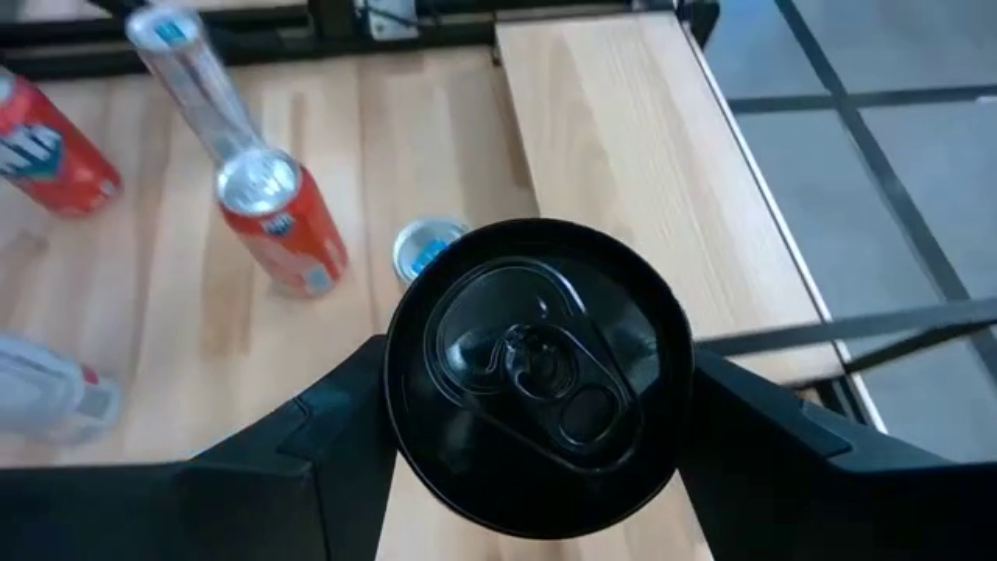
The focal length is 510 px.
Question: To reach the orange can located at [271, 203], which way would the red cola can located at [53, 162] need to slide across the image, right or left?
(A) right
(B) left
Answer: A

Question: Is the width of the orange can located at [271, 203] shorter than 10 cm?
(A) Yes
(B) No
Answer: A

